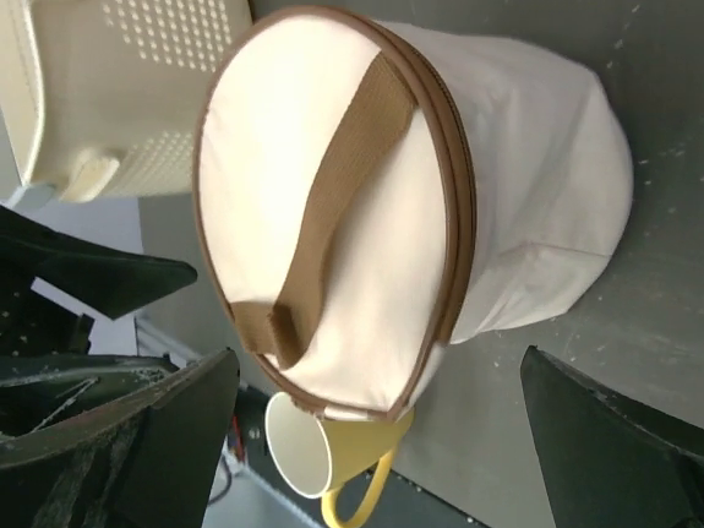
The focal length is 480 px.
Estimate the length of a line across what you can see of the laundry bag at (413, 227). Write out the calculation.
True span ~ 22.2 cm
Edges: (195, 189), (608, 261)
Span in the image = sqrt((608 - 195)**2 + (261 - 189)**2) = 419 px
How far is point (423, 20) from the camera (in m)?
0.34
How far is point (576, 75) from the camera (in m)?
0.22
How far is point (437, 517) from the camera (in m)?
0.41
